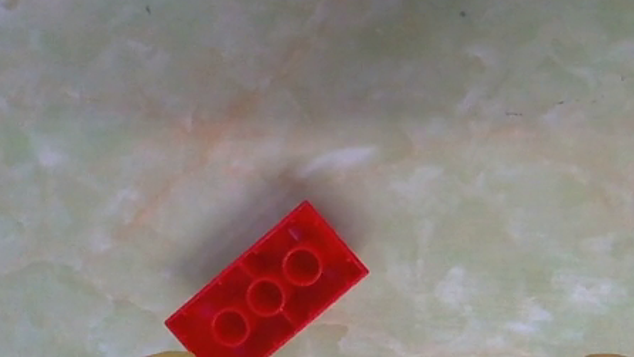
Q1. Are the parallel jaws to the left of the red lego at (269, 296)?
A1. Nope.

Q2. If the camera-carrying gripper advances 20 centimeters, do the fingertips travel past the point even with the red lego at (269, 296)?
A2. Yep.

